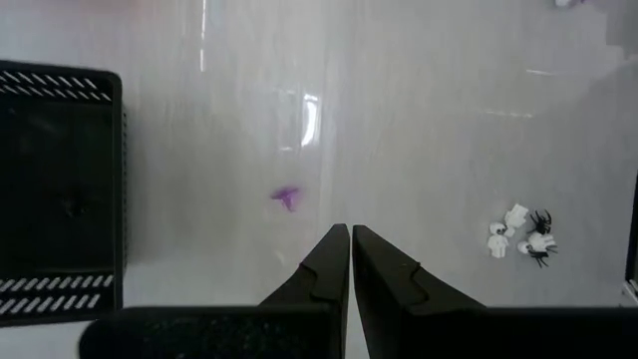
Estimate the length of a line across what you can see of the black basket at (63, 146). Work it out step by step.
Physical size ≈ 15.5 cm
Opposite edges: (62, 68), (62, 321)
Size in the image = 321 - 68 = 253 px
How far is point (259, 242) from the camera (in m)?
0.278
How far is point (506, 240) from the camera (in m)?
0.334
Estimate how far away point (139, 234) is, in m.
0.256
